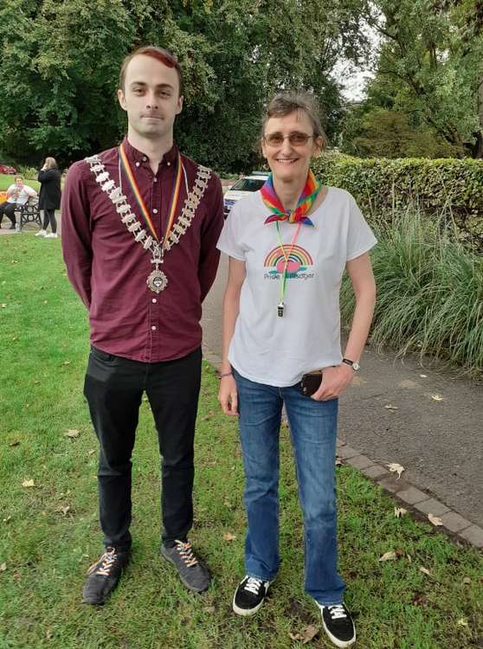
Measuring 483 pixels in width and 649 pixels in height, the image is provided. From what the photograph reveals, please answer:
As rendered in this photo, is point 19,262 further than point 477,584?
Yes

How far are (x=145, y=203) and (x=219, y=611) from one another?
6.17ft

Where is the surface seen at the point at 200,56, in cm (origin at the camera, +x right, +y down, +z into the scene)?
(-126, -820, 1634)

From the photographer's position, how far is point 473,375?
205 inches

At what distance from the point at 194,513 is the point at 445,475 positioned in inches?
67.0

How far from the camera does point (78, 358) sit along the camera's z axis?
5711 mm

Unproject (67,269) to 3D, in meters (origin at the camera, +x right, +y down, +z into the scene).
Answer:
(-0.80, -0.25, 2.46)

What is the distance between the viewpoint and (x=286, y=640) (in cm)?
232

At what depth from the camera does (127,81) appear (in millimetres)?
2150

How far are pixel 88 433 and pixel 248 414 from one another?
2.32 metres

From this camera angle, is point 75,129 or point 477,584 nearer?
point 477,584

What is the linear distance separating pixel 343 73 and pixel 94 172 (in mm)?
26075

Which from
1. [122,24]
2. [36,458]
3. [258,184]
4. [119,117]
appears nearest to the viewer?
[36,458]

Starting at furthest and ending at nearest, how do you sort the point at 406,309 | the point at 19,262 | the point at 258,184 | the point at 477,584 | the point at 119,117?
1. the point at 119,117
2. the point at 258,184
3. the point at 19,262
4. the point at 406,309
5. the point at 477,584

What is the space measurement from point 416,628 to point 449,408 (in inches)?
99.8

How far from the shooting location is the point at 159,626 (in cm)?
240

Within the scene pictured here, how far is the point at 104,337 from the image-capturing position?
230cm

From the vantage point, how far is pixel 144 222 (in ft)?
7.23

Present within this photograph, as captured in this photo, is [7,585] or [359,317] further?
[7,585]

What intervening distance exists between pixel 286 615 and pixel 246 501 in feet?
1.88

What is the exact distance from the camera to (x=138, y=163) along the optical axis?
2225 millimetres

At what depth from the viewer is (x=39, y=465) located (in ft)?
12.1

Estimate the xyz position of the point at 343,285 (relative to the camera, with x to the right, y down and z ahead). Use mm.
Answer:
(1220, -462, 6406)
